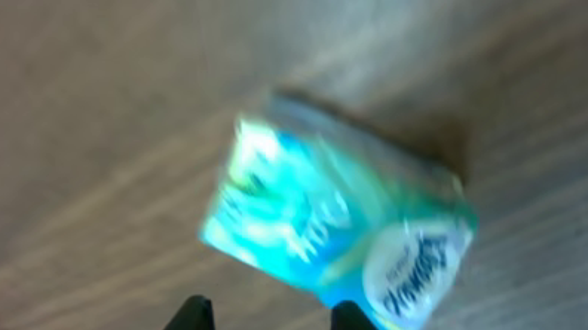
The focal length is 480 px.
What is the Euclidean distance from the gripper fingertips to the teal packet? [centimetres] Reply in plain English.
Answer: About 4.3 centimetres straight-line.
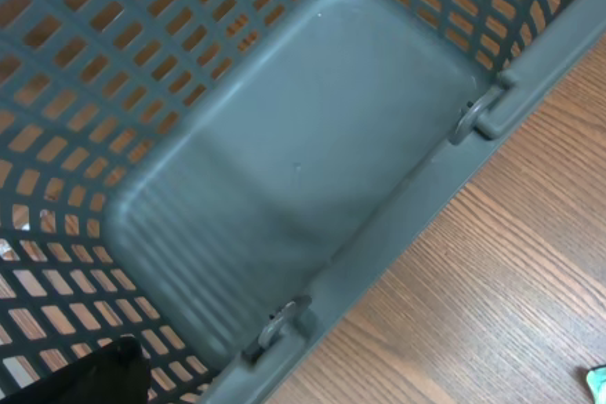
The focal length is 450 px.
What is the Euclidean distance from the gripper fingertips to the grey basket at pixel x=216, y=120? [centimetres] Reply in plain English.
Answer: About 40.5 centimetres straight-line.
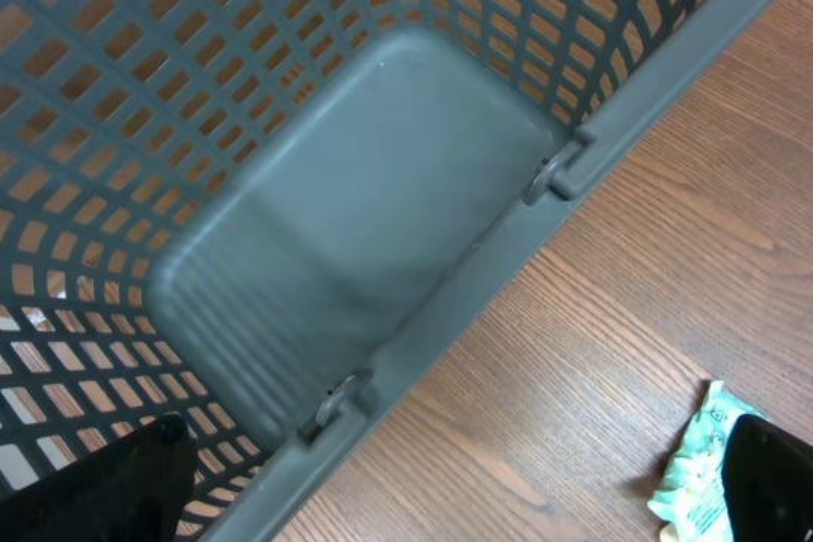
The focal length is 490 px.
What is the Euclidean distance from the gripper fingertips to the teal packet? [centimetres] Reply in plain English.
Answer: About 35.0 centimetres straight-line.
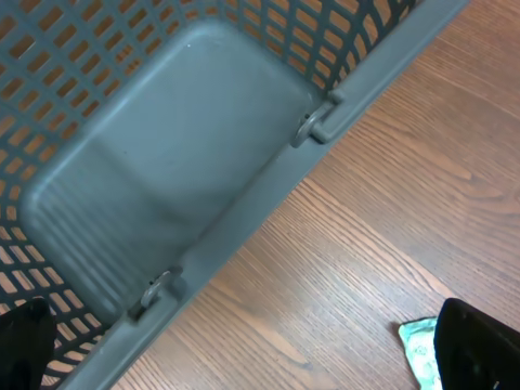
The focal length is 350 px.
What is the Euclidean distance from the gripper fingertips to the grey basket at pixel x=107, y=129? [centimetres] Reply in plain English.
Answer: About 40.4 centimetres straight-line.
